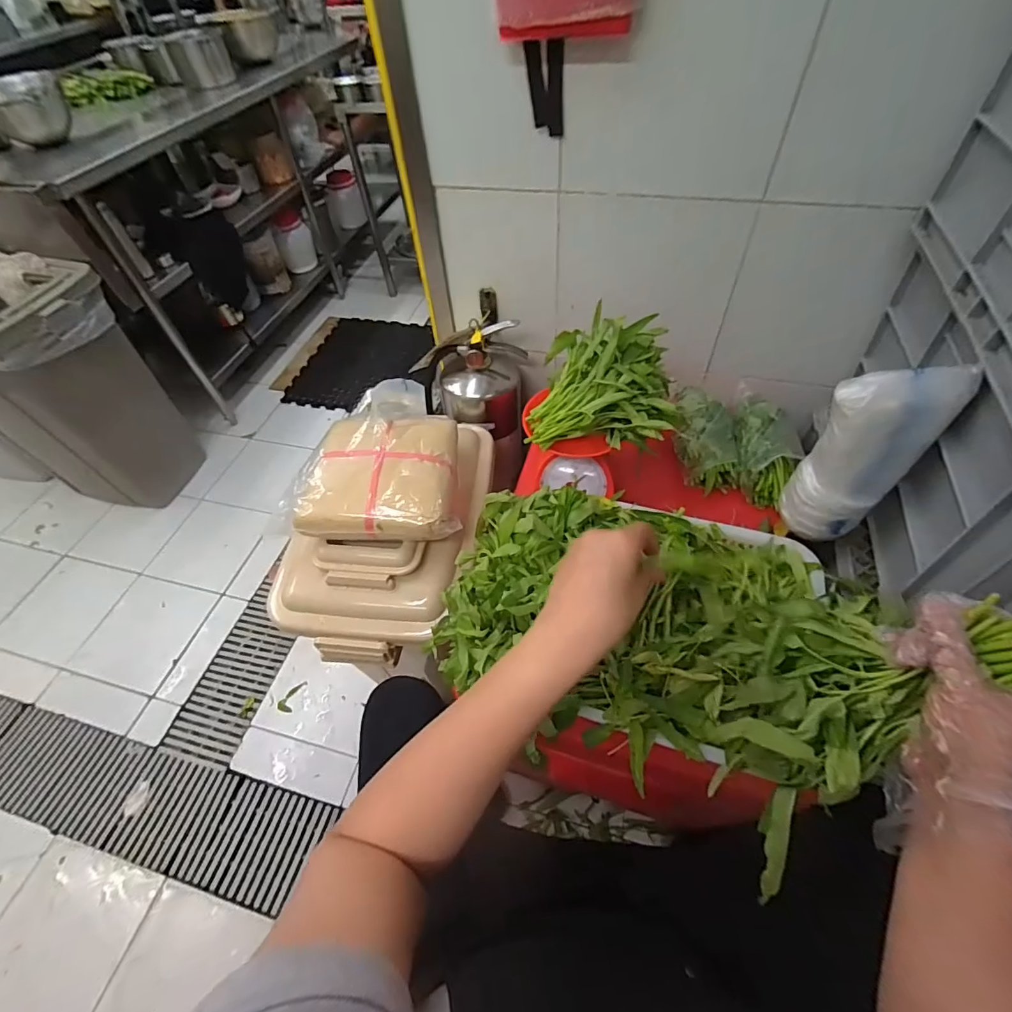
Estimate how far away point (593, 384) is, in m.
0.636
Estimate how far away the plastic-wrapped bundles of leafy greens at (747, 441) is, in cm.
83.7
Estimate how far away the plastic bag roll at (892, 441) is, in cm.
58.5
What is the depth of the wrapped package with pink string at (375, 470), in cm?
76.0
